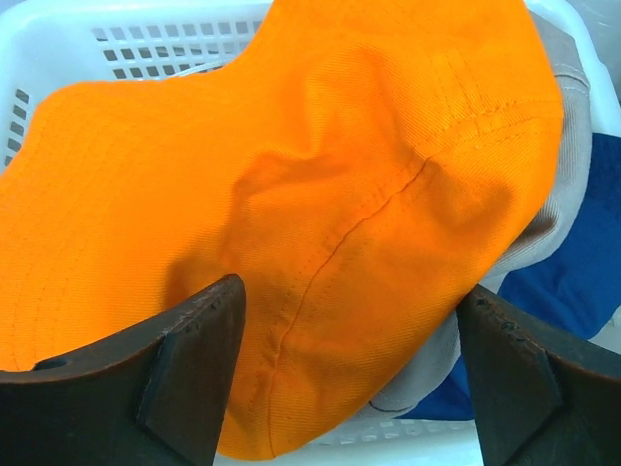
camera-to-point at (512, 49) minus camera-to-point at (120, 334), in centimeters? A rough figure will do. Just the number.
4
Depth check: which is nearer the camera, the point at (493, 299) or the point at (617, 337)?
point at (493, 299)
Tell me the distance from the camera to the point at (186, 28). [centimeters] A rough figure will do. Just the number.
27
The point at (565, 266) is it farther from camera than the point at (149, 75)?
nope
